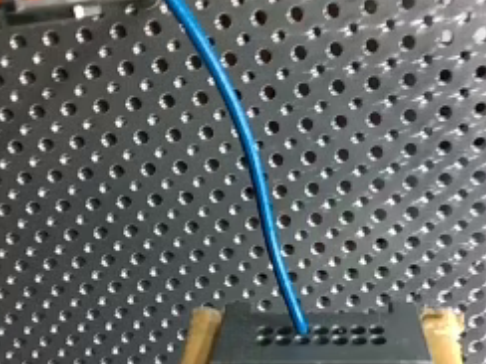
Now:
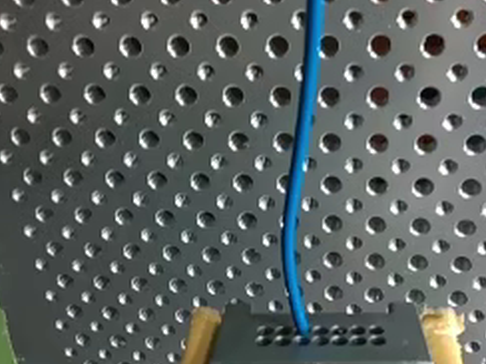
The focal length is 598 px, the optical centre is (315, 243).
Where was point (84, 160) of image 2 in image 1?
[35, 354]
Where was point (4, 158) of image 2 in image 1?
out of view
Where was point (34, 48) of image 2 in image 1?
[2, 294]
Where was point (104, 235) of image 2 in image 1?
out of view
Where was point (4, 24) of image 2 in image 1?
out of view
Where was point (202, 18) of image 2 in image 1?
[99, 274]
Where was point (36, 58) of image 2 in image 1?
[3, 300]
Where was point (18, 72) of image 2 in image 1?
out of view
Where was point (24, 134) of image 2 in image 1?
out of view
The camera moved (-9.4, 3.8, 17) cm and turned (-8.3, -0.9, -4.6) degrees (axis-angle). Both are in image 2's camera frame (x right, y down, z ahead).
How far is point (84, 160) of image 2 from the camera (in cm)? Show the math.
Same point in image 1: (35, 354)
Lens distortion: small
Without the rotation = (35, 354) rotated by (8.3, 0.9, 4.6) degrees = (46, 244)
Parallax in y = 244 - 160 = 84 px
Pixels from centre = 244 - 243 = 1 px
Depth = (focal length * move down - pixels from centre * move ahead) / parallax = (598 * 3.8 - 1 * 17) / 84 = (2272.4 - 17) / 84 = 2255.4 / 84 = 26.9 cm
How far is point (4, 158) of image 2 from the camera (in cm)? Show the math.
Same point in image 1: out of view, so can't triangulate
Depth by eye: about 27.9 cm
